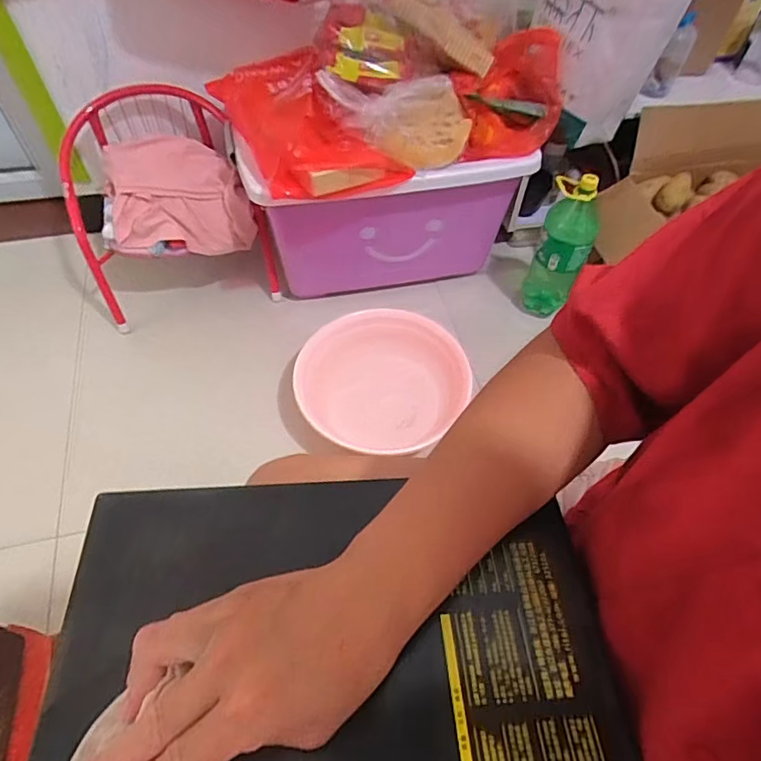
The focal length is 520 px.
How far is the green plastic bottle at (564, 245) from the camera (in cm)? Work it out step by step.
Opposite edges: (589, 173), (541, 318)
Physical span ≈ 31.2 cm
Span in pixels = √((589 - 541)² + (318 - 173)²) = 153 px
Distance = focal length × physical span / span in pixels = 520 × 31.2 / 153 = 106.0 cm
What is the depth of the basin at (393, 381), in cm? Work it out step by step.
Opposite edges: (291, 381), (474, 381)
Physical span ≈ 35.3 cm
Span in pixels = 474 - 291 = 183 px
Distance = focal length × physical span / span in pixels = 520 × 35.3 / 183 = 100.3 cm
